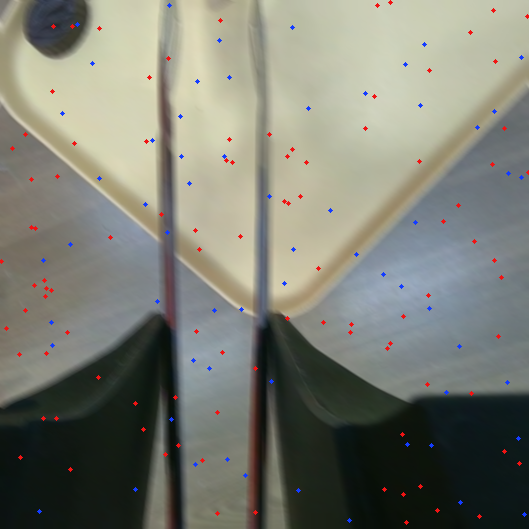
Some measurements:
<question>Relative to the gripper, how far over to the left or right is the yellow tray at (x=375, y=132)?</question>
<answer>right: 8.0 centimeters</answer>
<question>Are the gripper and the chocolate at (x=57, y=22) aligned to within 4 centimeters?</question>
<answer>no</answer>
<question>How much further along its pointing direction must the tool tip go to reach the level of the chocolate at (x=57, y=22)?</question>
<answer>15.3 centimeters</answer>
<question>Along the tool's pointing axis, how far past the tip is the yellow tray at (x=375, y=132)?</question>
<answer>11.4 centimeters</answer>
